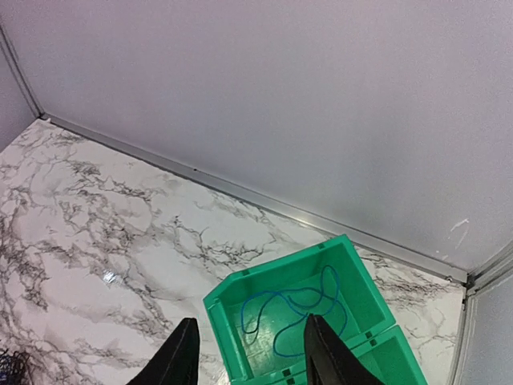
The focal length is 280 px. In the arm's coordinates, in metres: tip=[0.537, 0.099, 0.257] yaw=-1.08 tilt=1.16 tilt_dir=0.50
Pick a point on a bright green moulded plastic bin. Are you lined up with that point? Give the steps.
Bright green moulded plastic bin: at (264, 366)
Going straight down, the gripper lands at: (256, 370)
Error right in the picture ≈ 0.010 m
Error up in the picture ≈ 0.005 m
Picture right, in the arm's axes = (cos(yaw), sin(yaw)) = (cos(-1.08), sin(-1.08)) = (0.471, -0.882)
Picture up, in the arm's axes = (-sin(yaw), cos(yaw)) = (0.882, 0.471)
Move = error right × picture right + error up × picture up = 0.010 × (0.471, -0.882) + 0.005 × (0.882, 0.471) = (0.009, -0.006) m
New position = tip + move = (0.537, 0.099) + (0.009, -0.006) = (0.546, 0.093) m
Length of the move = √(0.009² + (-0.006)²) = 0.011 m
Lined up (within 0.02 m)? 0.011 < 0.02, so yes
